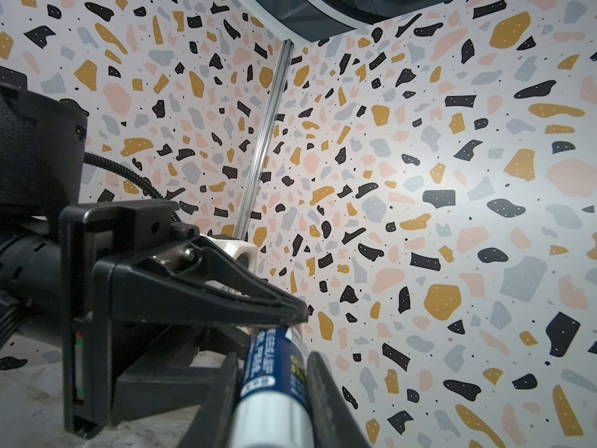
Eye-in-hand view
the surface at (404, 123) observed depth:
614 millimeters
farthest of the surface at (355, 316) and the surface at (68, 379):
the surface at (355, 316)
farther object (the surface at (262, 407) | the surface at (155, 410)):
the surface at (155, 410)
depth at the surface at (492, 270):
472 millimeters
